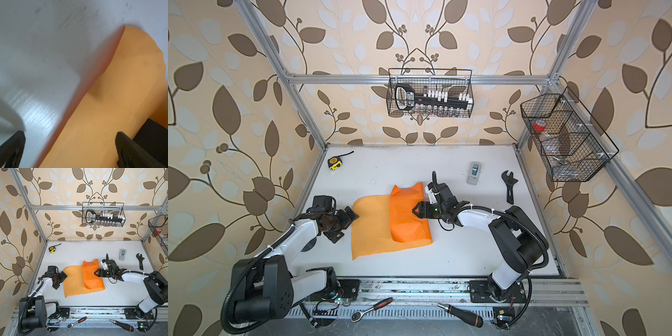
Query: The black block located at 163,141, left of the hand or right of it? Tell me briefly.
Result: Right!
Query: how far ahead along the gripper direction is the black block located at 163,141
Answer in centimetres. Tell me briefly.
Result: 5.4 cm forward.
Query: Find the gripper-frame vertical offset from the pointing axis to the black block located at 163,141. Answer in centimetres. Answer in a sentence.
Result: That's 9.0 cm down, gripper frame.
